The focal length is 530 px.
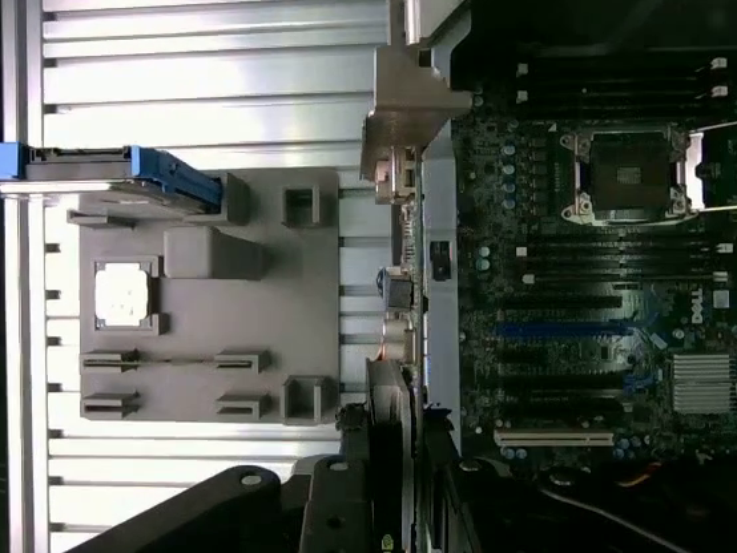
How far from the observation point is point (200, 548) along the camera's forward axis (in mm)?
86

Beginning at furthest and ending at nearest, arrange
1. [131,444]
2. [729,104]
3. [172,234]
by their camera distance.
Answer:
1. [131,444]
2. [729,104]
3. [172,234]

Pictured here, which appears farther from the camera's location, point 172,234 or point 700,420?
point 700,420

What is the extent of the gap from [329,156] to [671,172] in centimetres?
26.4

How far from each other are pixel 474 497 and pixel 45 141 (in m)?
0.488

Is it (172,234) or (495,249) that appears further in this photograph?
(495,249)

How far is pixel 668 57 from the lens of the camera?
394mm

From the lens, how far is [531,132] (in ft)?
1.318

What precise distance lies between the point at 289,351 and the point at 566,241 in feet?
0.768

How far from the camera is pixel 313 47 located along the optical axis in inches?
17.00

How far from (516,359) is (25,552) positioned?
44.8 cm

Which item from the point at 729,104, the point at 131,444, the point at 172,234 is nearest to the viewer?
the point at 172,234

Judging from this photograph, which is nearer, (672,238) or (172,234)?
(172,234)

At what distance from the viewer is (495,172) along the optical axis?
1.322ft

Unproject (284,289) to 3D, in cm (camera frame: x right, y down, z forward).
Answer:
(-6.9, 1.0, 42.8)

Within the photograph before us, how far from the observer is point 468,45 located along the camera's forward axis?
1.252 feet

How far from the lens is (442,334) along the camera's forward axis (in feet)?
0.843

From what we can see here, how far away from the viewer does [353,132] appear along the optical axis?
42.9cm

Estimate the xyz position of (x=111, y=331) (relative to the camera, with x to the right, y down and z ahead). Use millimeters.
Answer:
(-209, 45, 421)

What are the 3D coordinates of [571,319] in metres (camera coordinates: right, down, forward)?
(0.155, 0.033, 0.400)

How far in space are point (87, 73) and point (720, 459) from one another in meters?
0.600

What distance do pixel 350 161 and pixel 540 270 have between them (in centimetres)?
17.4

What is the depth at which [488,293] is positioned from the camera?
404 mm
